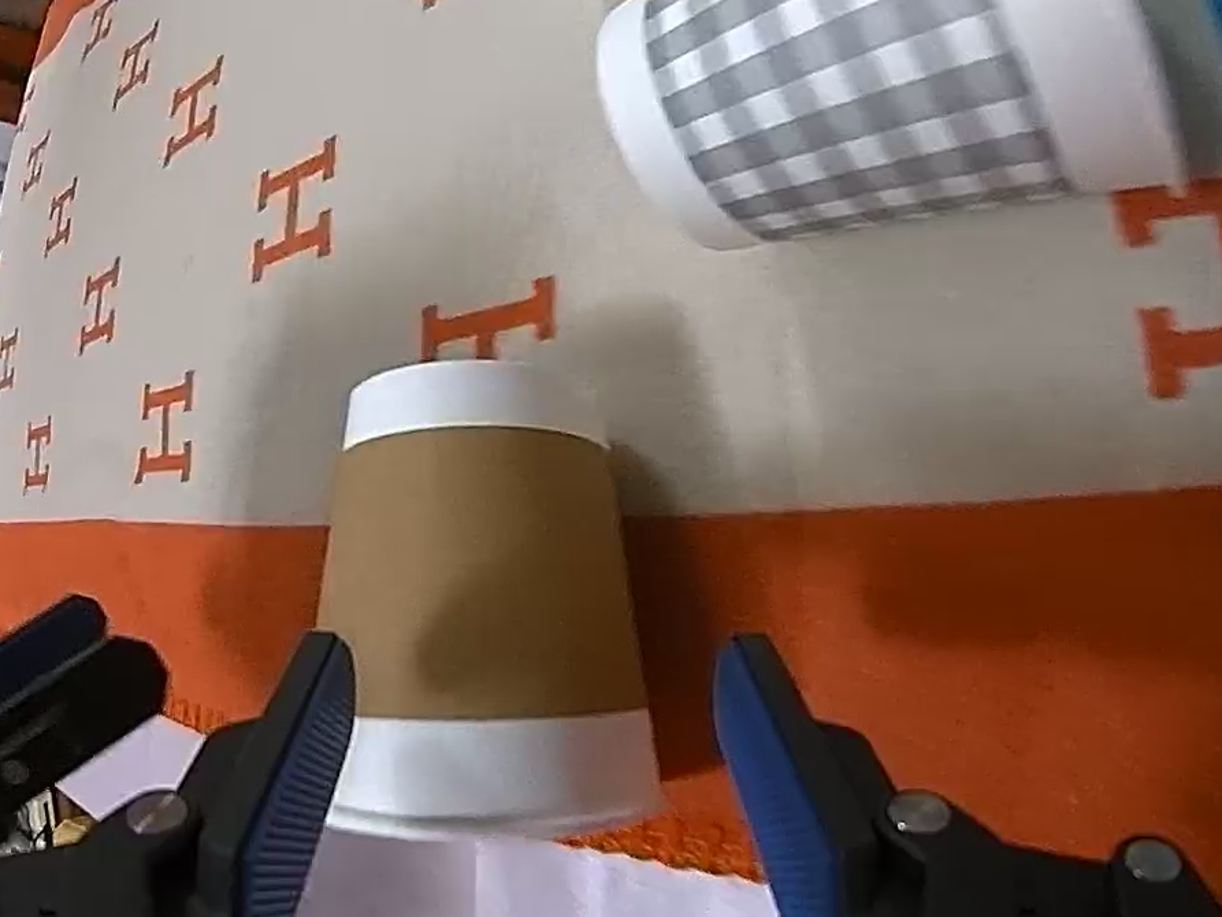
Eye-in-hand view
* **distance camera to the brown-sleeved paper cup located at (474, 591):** 13.6 cm
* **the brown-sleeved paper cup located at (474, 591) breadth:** 5.6 cm
